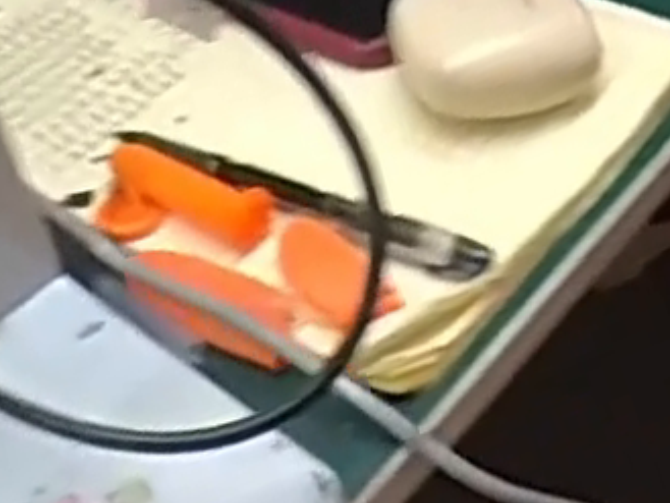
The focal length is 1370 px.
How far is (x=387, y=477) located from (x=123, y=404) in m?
0.08

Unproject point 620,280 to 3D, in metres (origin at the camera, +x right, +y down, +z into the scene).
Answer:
(0.274, 0.027, 1.309)

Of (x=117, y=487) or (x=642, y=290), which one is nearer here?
(x=117, y=487)

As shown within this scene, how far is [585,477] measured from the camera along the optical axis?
1.28 meters

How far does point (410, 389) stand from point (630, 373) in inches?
36.73

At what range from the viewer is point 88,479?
1.211 ft

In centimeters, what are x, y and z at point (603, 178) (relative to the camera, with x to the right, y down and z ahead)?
(8.6, -2.3, 43.5)

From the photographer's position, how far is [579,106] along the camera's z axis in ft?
1.48

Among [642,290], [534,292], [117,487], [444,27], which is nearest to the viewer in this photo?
[117,487]

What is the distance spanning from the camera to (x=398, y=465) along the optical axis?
0.37m

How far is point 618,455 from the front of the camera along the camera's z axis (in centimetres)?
127.4

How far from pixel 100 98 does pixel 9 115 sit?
3.2cm

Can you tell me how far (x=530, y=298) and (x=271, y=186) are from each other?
0.296 feet

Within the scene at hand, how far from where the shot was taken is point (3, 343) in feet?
1.33

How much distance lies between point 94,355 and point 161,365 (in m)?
0.02

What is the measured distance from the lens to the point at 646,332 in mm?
1279

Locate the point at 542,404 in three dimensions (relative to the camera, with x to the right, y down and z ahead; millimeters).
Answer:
(203, 149, 1334)

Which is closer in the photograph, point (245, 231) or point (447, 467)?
point (447, 467)

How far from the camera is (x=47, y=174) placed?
467 millimetres

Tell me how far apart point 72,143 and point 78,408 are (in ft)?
0.40

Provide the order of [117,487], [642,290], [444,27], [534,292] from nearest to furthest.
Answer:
1. [117,487]
2. [534,292]
3. [444,27]
4. [642,290]

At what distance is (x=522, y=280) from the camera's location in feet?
1.34
